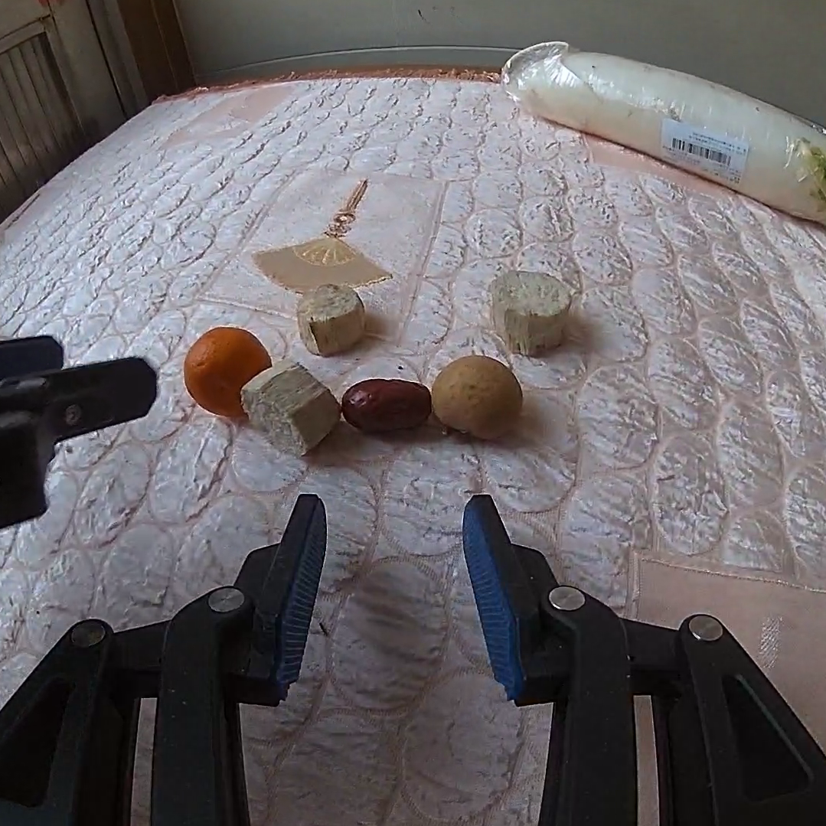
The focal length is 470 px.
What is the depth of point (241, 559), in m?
0.14
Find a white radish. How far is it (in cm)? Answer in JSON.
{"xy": [695, 125], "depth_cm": 21.7}
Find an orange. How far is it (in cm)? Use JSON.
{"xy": [227, 356], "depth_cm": 15.4}
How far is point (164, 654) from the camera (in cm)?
6.0
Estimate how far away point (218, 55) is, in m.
0.62
